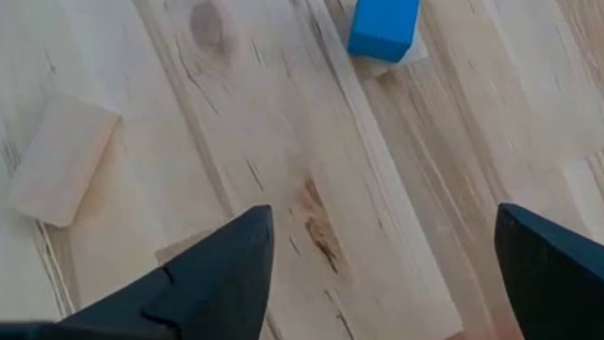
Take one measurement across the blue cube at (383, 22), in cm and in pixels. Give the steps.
Real size ~ 3.1 cm
Endpoints: (354, 16), (415, 29)
Apparent size = sqrt((415 - 354)**2 + (29 - 16)**2) = 62 px
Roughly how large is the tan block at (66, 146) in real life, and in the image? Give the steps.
Real size ~ 6.0 cm
Endpoints: (34, 217), (87, 103)
Apparent size = sqrt((87 - 34)**2 + (217 - 103)**2) = 126 px
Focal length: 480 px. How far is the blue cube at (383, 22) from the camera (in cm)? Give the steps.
Depth = focal length * real size / apparent size = 480 * 3.1 / 62 = 24.0 cm
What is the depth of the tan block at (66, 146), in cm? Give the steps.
Depth = focal length * real size / apparent size = 480 * 6.0 / 126 = 22.9 cm
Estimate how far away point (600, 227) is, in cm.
27.1
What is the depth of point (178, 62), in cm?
25.6
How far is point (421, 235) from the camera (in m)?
0.259
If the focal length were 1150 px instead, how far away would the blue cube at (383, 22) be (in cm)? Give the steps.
Depth = focal length * real size / apparent size = 1150 * 3.1 / 62 = 57.5 cm
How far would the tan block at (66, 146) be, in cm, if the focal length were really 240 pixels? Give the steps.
Depth = focal length * real size / apparent size = 240 * 6.0 / 126 = 11.4 cm
